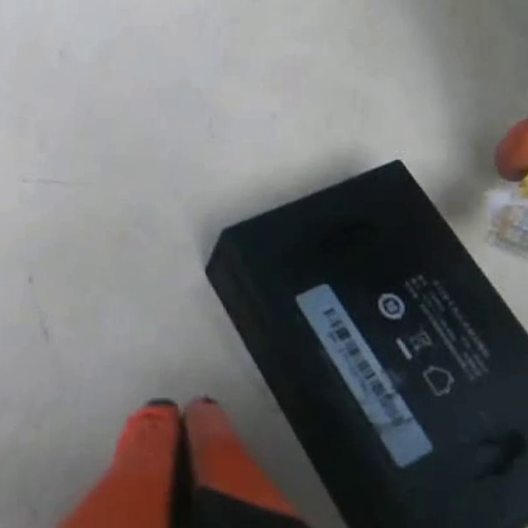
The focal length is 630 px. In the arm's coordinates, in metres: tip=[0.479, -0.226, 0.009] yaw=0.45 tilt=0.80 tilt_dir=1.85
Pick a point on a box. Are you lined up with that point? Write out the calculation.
Box: at (411, 382)
Spot straight below the gripper: (162, 465)
Error right in the image ≈ 0.048 m
Error up in the image ≈ 0.015 m
Image right, in the arm's axes = (cos(yaw), sin(yaw)) = (cos(0.45), sin(0.45)) = (0.900, 0.435)
Image up, in the arm's axes = (-sin(yaw), cos(yaw)) = (-0.435, 0.900)
Move = error right × image right + error up × image up = 0.048 × (0.900, 0.435) + 0.015 × (-0.435, 0.900) = (0.037, 0.034) m
Goal = tip + move = (0.479, -0.226) + (0.037, 0.034) = (0.516, -0.192) m
Distance to move = √(0.037² + 0.034²) = 0.050 m
Lined up (within 0.02 m)? 0.050 ≥ 0.02, so no
